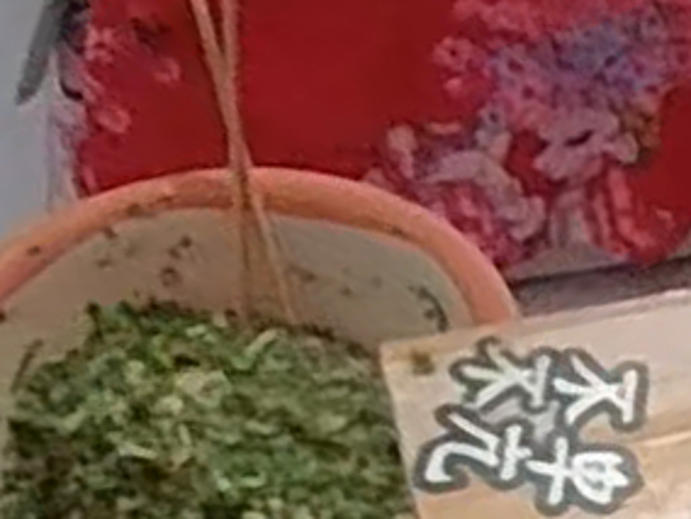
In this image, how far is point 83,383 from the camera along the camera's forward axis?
844 millimetres

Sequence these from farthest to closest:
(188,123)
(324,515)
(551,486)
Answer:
1. (188,123)
2. (324,515)
3. (551,486)

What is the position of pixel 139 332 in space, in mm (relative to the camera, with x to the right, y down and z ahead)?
(-106, 37, 872)

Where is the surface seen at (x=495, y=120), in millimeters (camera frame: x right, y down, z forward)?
(112, -104, 1232)

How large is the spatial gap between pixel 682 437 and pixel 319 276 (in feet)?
1.129

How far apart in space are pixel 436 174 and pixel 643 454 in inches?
27.54

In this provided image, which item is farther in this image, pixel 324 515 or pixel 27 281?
pixel 27 281

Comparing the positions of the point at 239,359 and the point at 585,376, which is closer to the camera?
the point at 585,376

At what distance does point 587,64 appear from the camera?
1.208m

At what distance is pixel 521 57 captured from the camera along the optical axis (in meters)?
1.204

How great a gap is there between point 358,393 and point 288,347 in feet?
0.157

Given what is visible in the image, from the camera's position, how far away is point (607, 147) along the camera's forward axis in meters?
1.250

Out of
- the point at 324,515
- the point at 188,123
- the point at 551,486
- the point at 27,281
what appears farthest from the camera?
the point at 188,123

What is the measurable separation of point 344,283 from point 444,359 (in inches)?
11.16

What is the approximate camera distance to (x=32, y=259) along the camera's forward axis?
2.842 ft

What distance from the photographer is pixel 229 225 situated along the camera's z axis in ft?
2.888

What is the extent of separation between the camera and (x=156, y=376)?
2.754ft

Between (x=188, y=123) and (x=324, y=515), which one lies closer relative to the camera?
(x=324, y=515)

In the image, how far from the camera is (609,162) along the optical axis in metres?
1.260

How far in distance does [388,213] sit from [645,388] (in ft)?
0.998

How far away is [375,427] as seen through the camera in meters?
0.820

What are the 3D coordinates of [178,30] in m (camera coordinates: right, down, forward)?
(-0.115, -0.158, 1.150)

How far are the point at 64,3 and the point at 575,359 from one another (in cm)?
69.8
